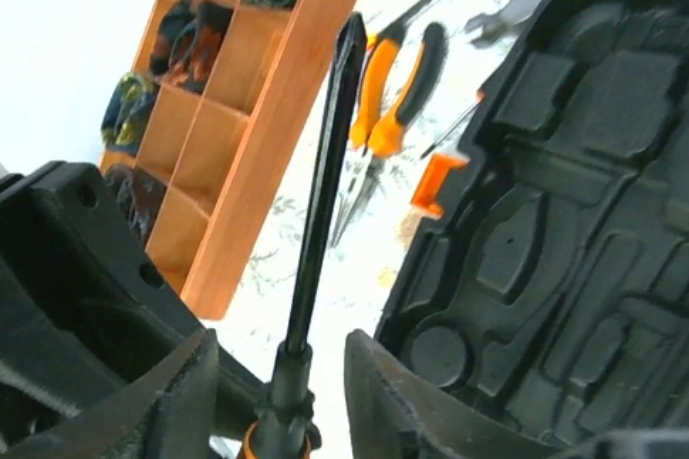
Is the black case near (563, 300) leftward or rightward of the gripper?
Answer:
right
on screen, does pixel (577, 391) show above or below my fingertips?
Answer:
below
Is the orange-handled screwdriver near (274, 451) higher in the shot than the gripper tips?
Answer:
no
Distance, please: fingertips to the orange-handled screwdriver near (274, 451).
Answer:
3.3 cm
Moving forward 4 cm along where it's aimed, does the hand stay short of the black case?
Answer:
yes
